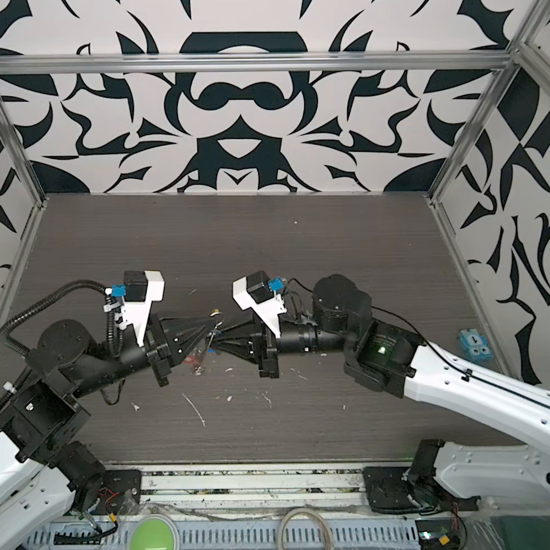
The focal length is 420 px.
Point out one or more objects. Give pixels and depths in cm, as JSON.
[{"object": "white slotted cable duct", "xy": [43, 534], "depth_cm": 71.5}, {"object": "aluminium front rail", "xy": [314, 490], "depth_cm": 76.6}, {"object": "green round button", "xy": [154, 544], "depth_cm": 69.4}, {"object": "tape roll ring", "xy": [330, 543], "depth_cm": 69.0}, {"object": "dark green cloth", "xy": [537, 546], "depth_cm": 68.7}]
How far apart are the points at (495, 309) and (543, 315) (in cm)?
15.7
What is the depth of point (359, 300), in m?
0.513
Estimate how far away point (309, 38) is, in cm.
92.7
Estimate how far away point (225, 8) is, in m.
0.872
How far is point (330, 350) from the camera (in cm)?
57.4
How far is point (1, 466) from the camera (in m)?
0.465
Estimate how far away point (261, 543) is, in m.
0.708
